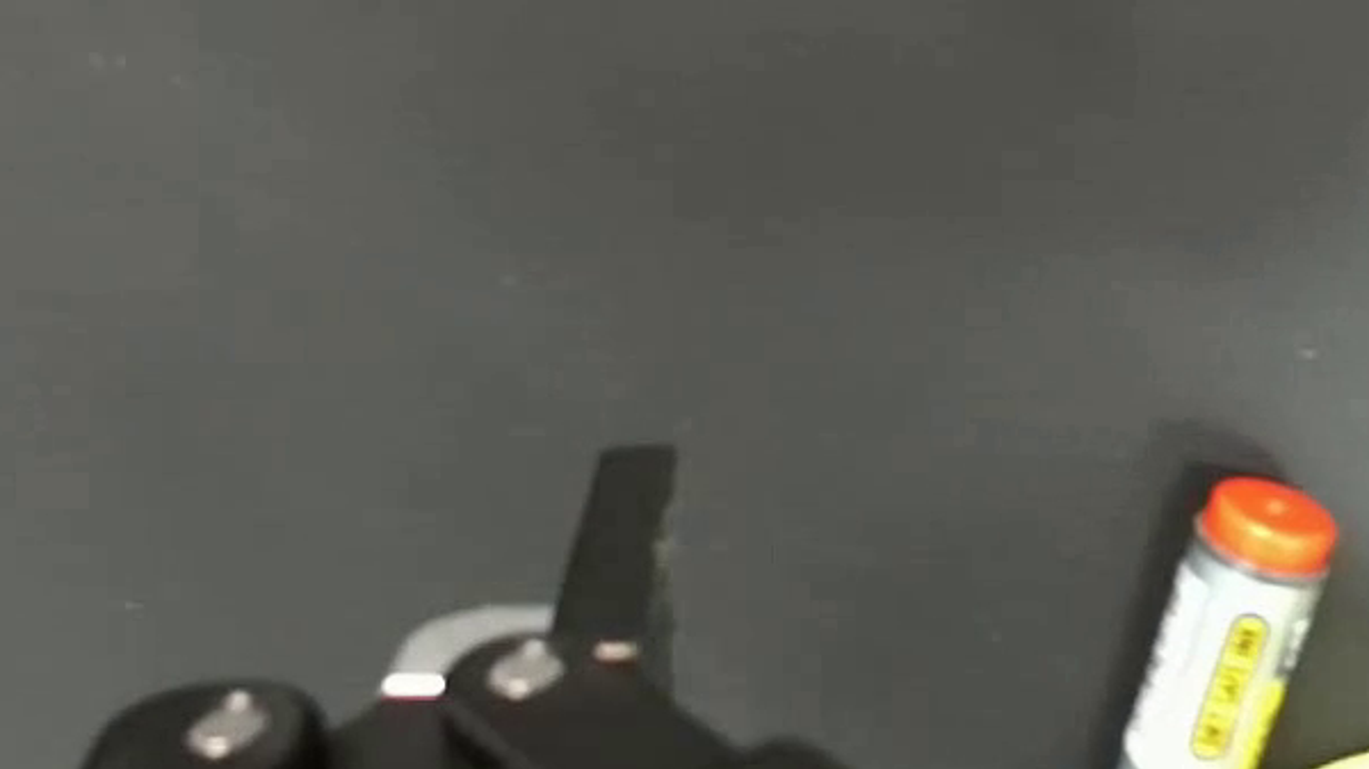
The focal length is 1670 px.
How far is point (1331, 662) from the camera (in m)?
0.254
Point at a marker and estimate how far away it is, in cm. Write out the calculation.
Location: (1249, 578)
Endpoints: (1147, 666), (1277, 709)
Size in pixels = sqrt((1277 - 1147)**2 + (709 - 666)**2) = 137 px
True size ~ 1.9 cm
Distance = focal length * true size / size in pixels = 1670 * 1.9 / 137 = 23.2 cm
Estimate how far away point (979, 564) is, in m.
0.252
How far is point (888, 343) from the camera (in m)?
0.241
